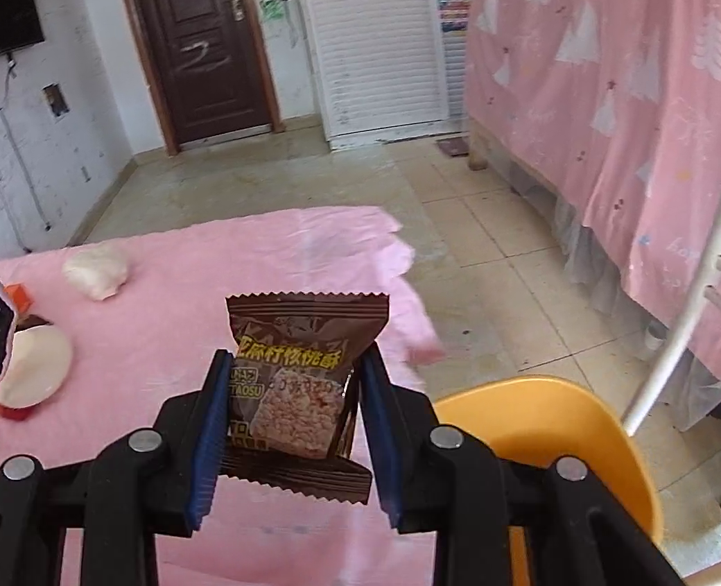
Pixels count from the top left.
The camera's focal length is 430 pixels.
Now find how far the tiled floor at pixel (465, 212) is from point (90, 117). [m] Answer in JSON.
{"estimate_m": 2.29}
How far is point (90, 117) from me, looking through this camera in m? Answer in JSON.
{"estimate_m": 2.11}
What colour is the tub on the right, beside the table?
Yellow-orange
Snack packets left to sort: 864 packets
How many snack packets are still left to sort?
There are 864 packets left to sort.
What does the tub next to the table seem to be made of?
Plastic
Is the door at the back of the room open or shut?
The door at the back is shut.
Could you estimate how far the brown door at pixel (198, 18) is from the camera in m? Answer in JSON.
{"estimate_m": 2.32}
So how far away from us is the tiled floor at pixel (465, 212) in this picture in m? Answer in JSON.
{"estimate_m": 1.78}
